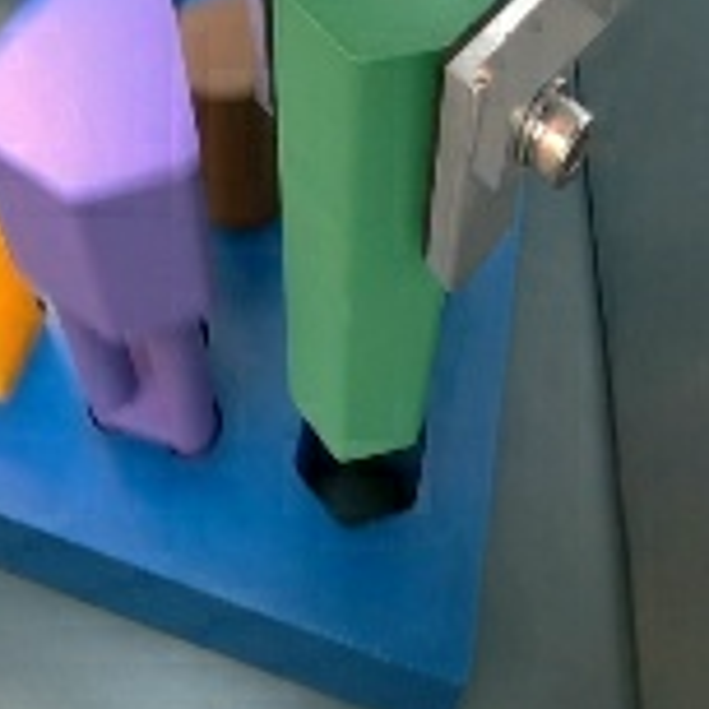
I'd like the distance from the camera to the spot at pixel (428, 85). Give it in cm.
Roughly 11.5 centimetres from the viewpoint.
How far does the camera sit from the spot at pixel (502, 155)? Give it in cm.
Close to 11.2 centimetres.
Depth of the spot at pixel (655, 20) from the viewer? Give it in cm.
It's about 34.7 centimetres away.
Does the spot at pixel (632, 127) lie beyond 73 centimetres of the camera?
nope
